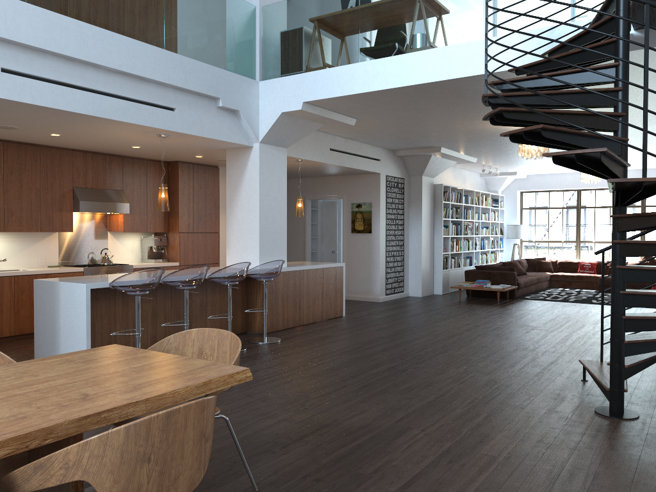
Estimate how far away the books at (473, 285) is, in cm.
1145.2
